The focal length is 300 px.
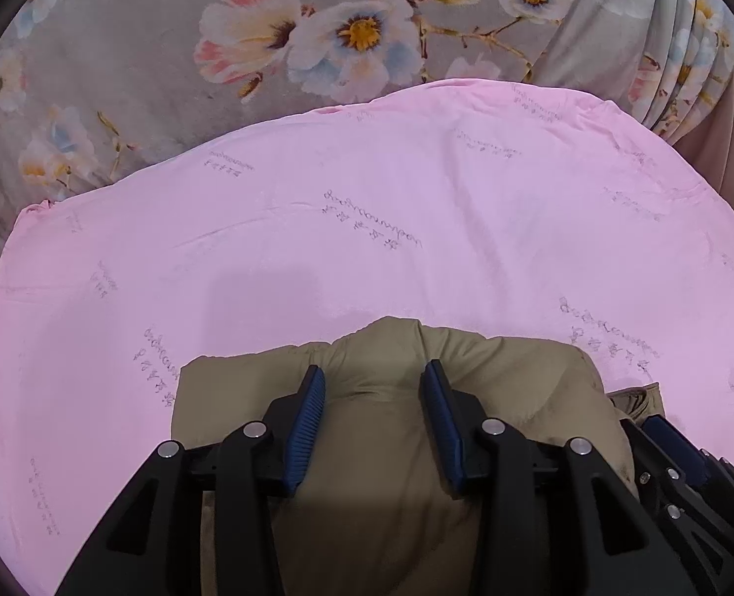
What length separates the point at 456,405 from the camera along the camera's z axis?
0.291 ft

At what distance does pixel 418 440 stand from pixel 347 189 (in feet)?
0.845

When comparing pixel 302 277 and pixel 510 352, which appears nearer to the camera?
pixel 510 352

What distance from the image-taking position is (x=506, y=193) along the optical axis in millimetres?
274

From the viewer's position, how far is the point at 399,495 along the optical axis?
8.5 centimetres

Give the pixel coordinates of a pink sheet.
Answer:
[374,219]

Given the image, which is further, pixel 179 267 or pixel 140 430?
pixel 179 267

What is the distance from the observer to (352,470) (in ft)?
0.305

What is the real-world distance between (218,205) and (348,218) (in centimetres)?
16.5

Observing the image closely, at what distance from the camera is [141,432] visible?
6.41 inches

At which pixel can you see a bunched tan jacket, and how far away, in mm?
(384, 446), 100 mm

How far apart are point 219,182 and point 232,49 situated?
0.737 ft

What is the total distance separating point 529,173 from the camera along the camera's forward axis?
29.6cm

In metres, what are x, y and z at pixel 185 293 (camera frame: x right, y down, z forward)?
(-0.168, -0.004, 0.246)

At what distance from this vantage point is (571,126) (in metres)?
0.384

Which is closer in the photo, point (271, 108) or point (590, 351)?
point (590, 351)

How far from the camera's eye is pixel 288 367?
5.28 inches

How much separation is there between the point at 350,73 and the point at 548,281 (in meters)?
0.433

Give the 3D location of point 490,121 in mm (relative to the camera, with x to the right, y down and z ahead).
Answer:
(187, -268, 378)
